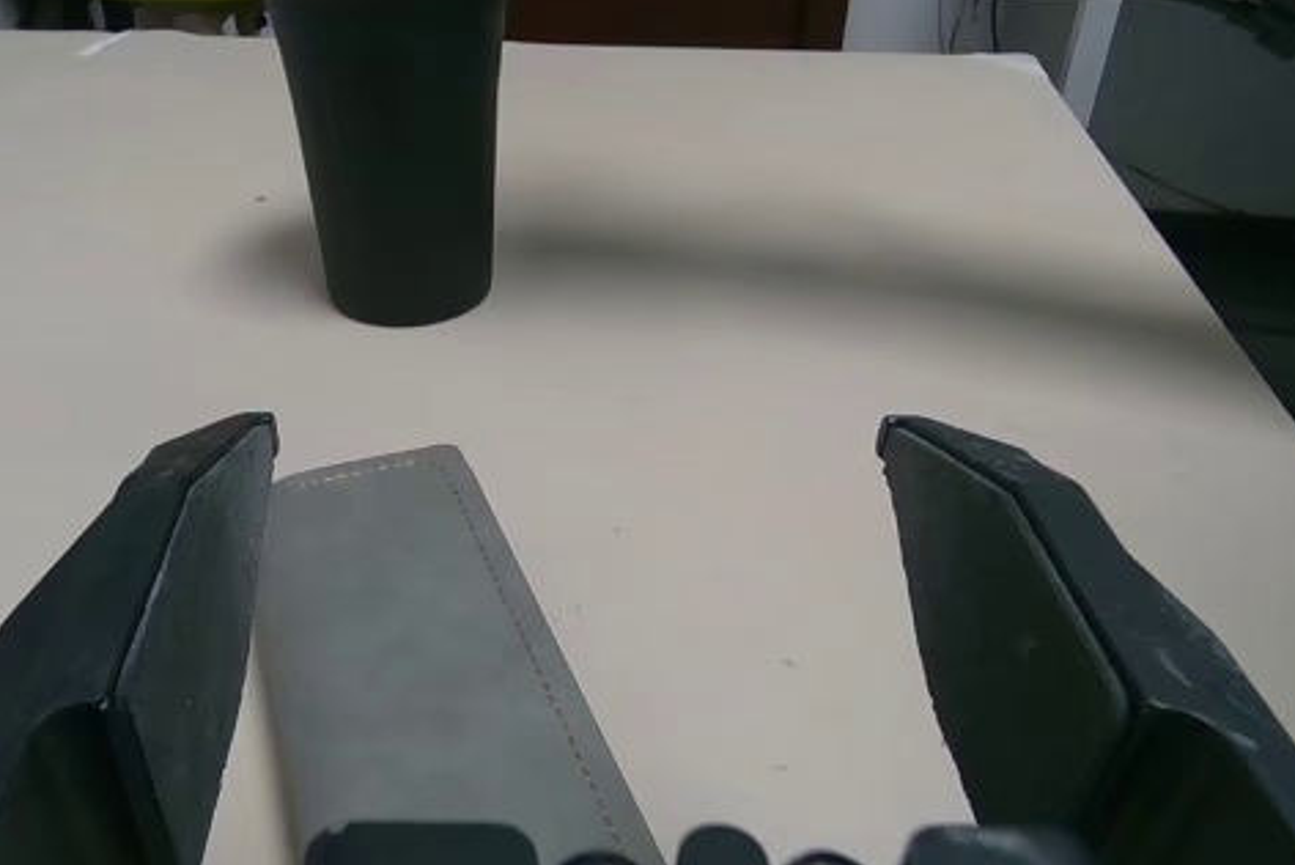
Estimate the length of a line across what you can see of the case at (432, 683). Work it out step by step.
Actual size ≈ 5.9 cm
Edge pixels: (266, 714), (563, 659)
Size in the image = √((563 - 266)² + (714 - 659)²) = 302 px
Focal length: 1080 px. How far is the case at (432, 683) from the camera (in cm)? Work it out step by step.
Depth = focal length · actual size / size in the image = 1080 · 5.9 / 302 = 21.1 cm
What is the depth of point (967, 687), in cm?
10.1
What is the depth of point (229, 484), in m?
0.11
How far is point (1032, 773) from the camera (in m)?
0.09
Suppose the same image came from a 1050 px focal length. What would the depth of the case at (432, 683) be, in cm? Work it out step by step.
Depth = focal length · actual size / size in the image = 1050 · 5.9 / 302 = 20.5 cm
